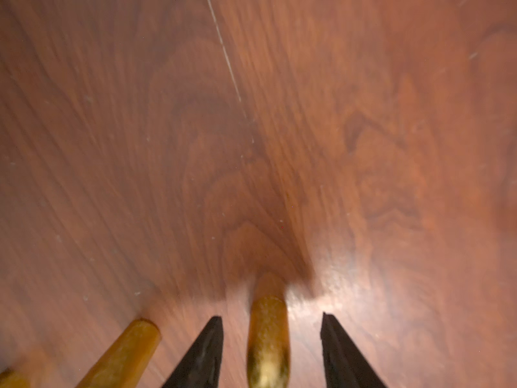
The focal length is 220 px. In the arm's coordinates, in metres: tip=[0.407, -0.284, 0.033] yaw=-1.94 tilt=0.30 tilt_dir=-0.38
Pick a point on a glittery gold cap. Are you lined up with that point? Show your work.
Glittery gold cap: at (268, 339)
Where the gripper would land: (274, 323)
Gap right in the image ~ -0.003 m
Gap up in the image ~ -0.001 m
Image right, in the arm's axes = (cos(yaw), sin(yaw)) = (cos(-1.94), sin(-1.94)) = (-0.361, -0.933)
Image up, in the arm's axes = (-sin(yaw), cos(yaw)) = (0.933, -0.361)
Move = gap right * image right + gap up * image up = -0.003 * (-0.361, -0.933) + (-0.001) * (0.933, -0.361) = (0.000, 0.003) m
Goal = tip + move = (0.407, -0.284) + (0.000, 0.003) = (0.407, -0.281) m
Distance to move = sqrt(0.000**2 + 0.003**2) = 0.003 m
Lined up (within 0.02 m)? 0.003 < 0.02, so yes
